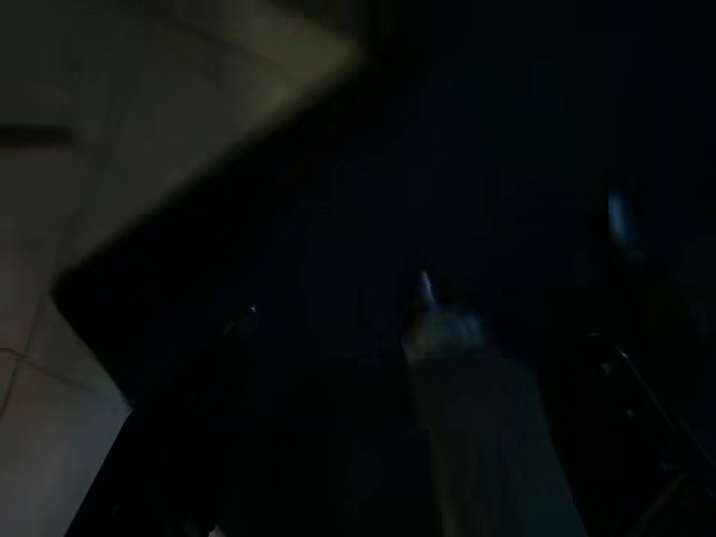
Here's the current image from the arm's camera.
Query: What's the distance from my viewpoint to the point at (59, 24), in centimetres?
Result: 80.1 cm
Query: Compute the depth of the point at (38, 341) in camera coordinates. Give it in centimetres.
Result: 79.9 cm
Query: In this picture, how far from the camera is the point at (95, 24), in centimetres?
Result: 79.5 cm
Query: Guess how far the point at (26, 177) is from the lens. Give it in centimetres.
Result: 82.7 cm
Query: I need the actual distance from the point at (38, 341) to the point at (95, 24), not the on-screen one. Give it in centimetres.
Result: 57.9 cm
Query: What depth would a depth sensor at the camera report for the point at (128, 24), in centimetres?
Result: 78.8 cm
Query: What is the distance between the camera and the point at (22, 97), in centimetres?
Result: 82.2 cm
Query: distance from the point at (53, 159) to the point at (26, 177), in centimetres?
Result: 6.1 cm
